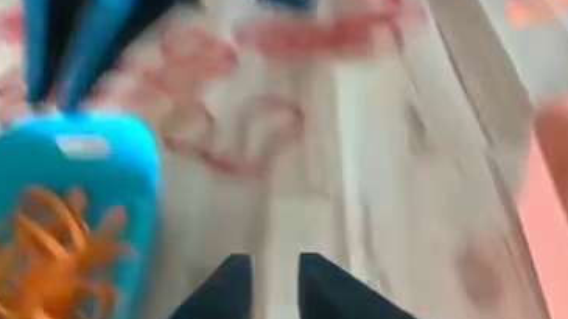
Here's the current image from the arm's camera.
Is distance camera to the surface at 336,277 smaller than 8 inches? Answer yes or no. Yes
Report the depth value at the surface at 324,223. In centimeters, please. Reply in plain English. The depth of the surface at 324,223 is 29.5 centimeters.
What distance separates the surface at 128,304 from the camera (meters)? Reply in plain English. The depth of the surface at 128,304 is 0.219 meters.
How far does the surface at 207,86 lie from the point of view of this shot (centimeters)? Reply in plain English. From where the picture was taken, the surface at 207,86 is about 39.9 centimeters away.
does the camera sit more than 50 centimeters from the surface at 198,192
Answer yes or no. No
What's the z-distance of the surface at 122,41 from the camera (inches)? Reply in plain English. The distance between the lens and the surface at 122,41 is 8.4 inches.
